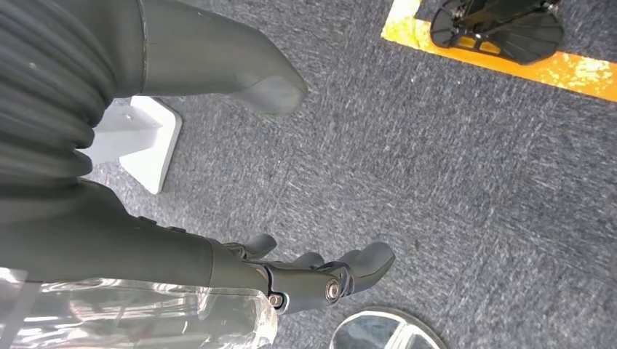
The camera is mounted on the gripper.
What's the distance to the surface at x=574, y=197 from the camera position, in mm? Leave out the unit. 607
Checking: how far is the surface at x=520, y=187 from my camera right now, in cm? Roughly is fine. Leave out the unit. 65
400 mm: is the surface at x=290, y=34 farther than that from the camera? Yes
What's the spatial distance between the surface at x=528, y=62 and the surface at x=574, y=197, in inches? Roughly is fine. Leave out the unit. 11
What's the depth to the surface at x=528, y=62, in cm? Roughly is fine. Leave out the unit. 62
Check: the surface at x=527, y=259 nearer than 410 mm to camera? No
